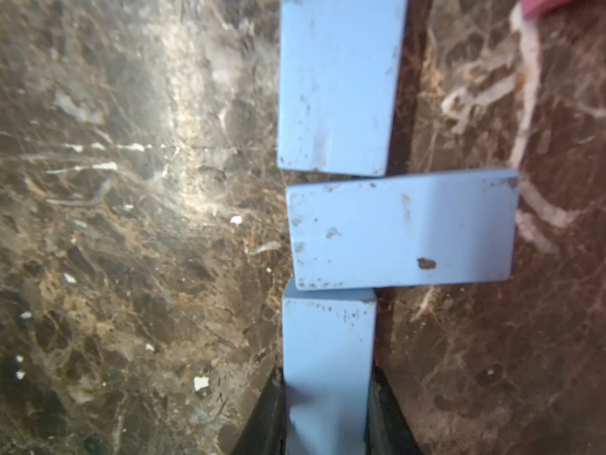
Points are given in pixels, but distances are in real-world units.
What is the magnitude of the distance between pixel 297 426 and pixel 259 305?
0.132 feet

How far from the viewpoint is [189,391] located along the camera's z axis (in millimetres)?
107

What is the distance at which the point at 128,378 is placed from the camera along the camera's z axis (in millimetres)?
109

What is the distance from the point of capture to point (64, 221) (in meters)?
0.095

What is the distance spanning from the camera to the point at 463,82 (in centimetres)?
6.9

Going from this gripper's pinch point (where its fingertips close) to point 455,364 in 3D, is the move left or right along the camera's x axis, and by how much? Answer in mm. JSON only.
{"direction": "right", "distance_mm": 49}

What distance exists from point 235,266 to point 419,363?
2.97 inches

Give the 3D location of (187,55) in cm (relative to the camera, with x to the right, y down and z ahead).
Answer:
(-3.3, -4.7, 7.8)

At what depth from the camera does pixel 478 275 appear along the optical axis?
0.067 m

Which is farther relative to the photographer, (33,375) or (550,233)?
(33,375)

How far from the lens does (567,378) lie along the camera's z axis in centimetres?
8.5

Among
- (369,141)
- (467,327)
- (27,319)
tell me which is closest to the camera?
(369,141)

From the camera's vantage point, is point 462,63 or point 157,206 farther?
point 157,206

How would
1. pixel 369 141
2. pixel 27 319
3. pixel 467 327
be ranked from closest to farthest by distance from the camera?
pixel 369 141
pixel 467 327
pixel 27 319

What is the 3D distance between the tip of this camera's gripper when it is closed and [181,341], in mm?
56

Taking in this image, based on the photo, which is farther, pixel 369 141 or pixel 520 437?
pixel 520 437

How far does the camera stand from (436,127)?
0.073 meters

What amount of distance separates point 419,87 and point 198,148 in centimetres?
6.9

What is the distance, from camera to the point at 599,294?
0.077 m

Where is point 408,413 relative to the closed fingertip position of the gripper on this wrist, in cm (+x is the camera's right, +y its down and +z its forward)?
(3.4, 1.6, 0.3)

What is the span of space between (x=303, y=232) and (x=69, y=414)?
135mm

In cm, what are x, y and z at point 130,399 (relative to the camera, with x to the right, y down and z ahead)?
(-7.2, 6.7, 11.1)

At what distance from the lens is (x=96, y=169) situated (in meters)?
0.090

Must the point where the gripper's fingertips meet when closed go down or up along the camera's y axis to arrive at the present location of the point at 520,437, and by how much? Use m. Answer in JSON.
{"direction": "down", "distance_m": 0.025}

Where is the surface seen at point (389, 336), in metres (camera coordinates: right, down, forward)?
(0.032, 0.037, 0.090)

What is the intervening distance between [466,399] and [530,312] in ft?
0.127

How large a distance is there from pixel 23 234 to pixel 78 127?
44 millimetres
